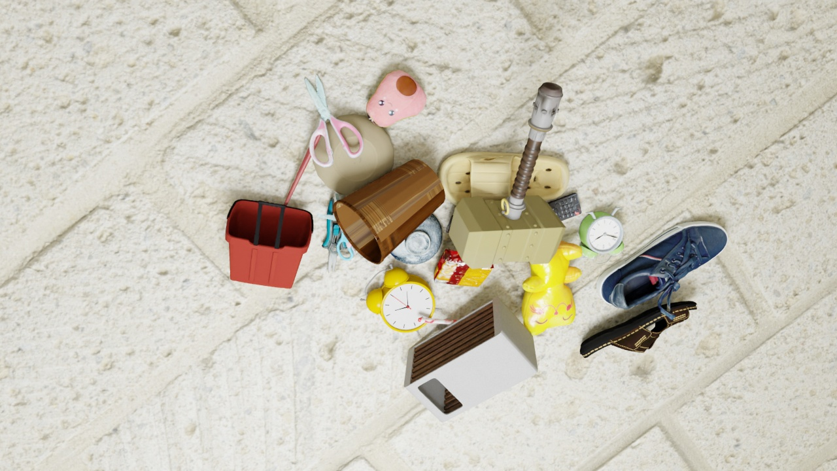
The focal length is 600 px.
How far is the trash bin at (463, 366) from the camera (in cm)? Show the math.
Opposite edges: (412, 394), (527, 329)
Physical span across the line of sight ≈ 25.7 cm
Apparent span = √((527 - 412)² + (394 - 329)²) = 132 px
Distance = focal length · physical span / apparent span = 600 · 25.7 / 132 = 116.8 cm
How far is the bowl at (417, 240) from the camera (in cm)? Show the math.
Opposite edges: (395, 259), (437, 219)
Physical span across the line of sight ≈ 11.2 cm
Apparent span = √((437 - 395)² + (259 - 219)²) = 58 px
Distance = focal length · physical span / apparent span = 600 · 11.2 / 58 = 115.9 cm
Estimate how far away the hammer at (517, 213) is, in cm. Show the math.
Opposite edges: (541, 85), (544, 263)
Physical span across the line of sight ≈ 30.5 cm
Apparent span = √((544 - 541)² + (263 - 85)²) = 178 px
Distance = focal length · physical span / apparent span = 600 · 30.5 / 178 = 102.8 cm
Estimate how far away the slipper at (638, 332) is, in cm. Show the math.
Opposite edges: (582, 357), (696, 305)
Physical span across the line of sight ≈ 26.3 cm
Apparent span = √((696 - 582)² + (357 - 305)²) = 125 px
Distance = focal length · physical span / apparent span = 600 · 26.3 / 125 = 126.2 cm
